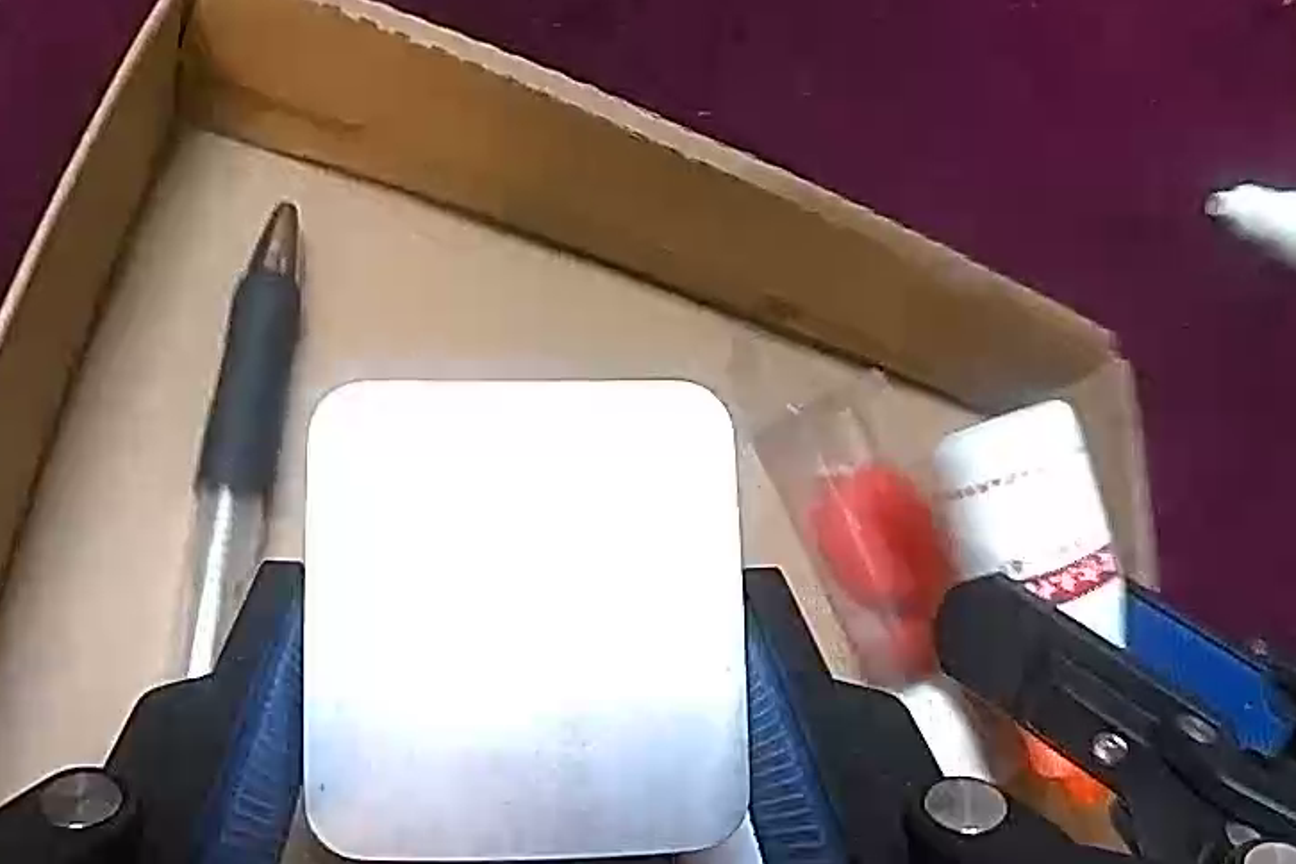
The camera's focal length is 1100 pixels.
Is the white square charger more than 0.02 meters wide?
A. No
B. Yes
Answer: B
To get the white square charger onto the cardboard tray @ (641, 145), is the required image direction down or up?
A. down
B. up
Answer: B
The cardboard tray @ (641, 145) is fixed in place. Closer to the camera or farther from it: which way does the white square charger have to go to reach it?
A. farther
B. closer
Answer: A
